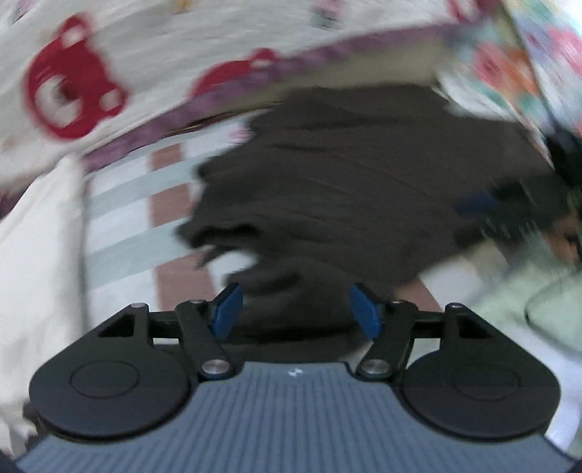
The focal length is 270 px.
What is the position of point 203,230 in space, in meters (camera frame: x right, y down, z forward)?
(-0.116, -0.007, 0.338)

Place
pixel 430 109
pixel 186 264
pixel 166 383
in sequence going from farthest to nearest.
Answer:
pixel 430 109 > pixel 186 264 > pixel 166 383

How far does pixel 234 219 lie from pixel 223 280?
0.080m

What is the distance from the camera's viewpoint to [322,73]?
0.507 metres

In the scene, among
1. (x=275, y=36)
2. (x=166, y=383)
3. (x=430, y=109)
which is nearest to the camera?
(x=166, y=383)

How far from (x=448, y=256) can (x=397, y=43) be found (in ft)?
1.604

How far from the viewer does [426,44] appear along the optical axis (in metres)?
0.522

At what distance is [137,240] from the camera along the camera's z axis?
0.341m

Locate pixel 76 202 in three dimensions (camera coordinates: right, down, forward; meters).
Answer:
(-0.358, -0.055, 0.344)

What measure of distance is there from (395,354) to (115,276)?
362mm

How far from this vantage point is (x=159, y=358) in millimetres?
61

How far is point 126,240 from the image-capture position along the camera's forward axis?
0.341 m

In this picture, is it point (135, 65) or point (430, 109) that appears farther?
point (430, 109)

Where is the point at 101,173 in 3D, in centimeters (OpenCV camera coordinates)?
(-37.0, -12.2, 42.2)

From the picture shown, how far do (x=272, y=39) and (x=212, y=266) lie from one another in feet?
1.325

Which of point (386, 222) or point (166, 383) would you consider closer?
point (166, 383)

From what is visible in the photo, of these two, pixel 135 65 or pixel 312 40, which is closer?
pixel 135 65

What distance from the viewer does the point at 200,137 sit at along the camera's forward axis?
0.466 meters

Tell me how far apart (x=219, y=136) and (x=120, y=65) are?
23.3cm

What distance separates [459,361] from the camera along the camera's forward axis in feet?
0.190

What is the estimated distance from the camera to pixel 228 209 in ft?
1.163

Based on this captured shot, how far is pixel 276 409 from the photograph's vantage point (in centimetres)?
4.8

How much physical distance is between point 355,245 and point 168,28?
1.447ft
